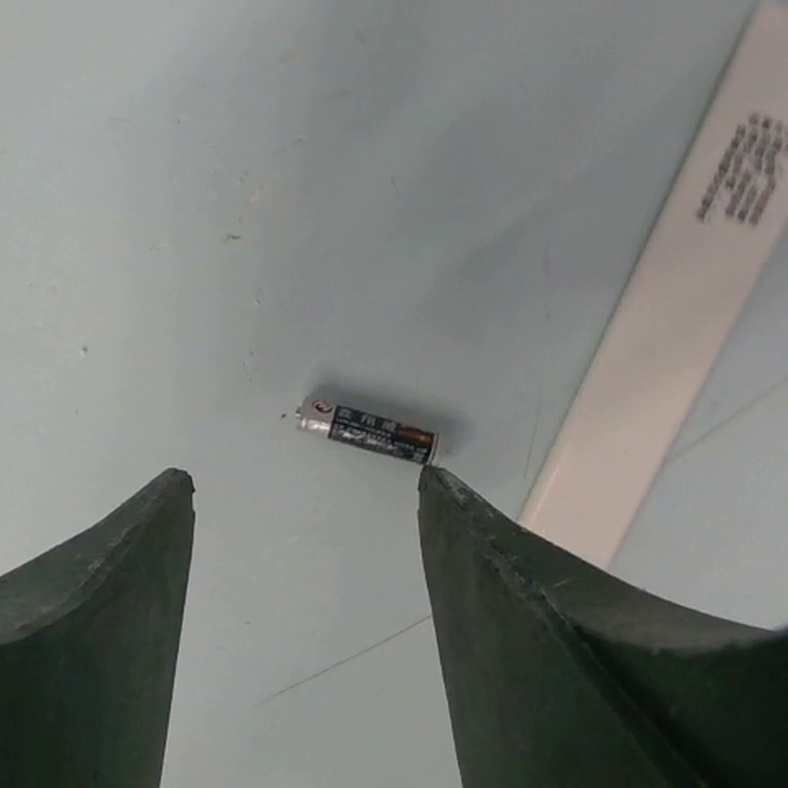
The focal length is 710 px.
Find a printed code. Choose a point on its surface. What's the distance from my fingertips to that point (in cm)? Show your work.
Where the fingertips would meet: at (305, 478), depth ≈ 14.9 cm
Printed code: at (759, 151), depth ≈ 17.4 cm
Ahead = object depth - fingertip depth = 17.4 - 14.9 = 2.5 cm
Right of the fingertips ≈ 11.3 cm
Down from the fingertips ≈ -7.8 cm
Total distance = sqrt(ahead^2 + right^2 + down^2) = sqrt(2.5^2 + 11.3^2 + (-7.8)^2) = 14.0 cm
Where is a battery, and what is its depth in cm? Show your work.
Location: (343, 422)
Edges: (297, 409), (435, 452)
Size in the image = sqrt((435 - 297)^2 + (452 - 409)^2) = 145 px
Physical size ≈ 4.1 cm
Depth = focal length * physical size / size in the image = 710 * 4.1 / 145 = 20.1 cm
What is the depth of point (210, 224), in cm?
19.7
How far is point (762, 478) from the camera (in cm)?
19.4
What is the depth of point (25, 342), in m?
0.21
